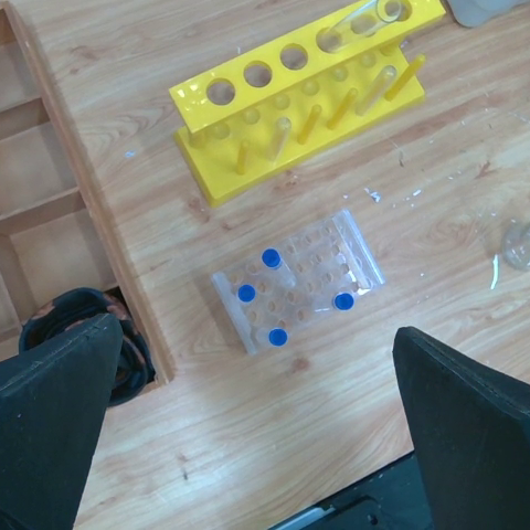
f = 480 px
Operator: Should the gripper move right or left so that it ends up farther from the blue cap at [278, 336]?
1. left 2. right
Robot: 1
Operator: what's the camera-frame offset from the blue cap at [278, 336] to the yellow stand at [260, 127] (left/right, up/down, forward/back)?
1. 0.013 m to the left / 0.179 m up / 0.087 m forward 2. 0.013 m to the left / 0.179 m down / 0.087 m forward
Robot: 1
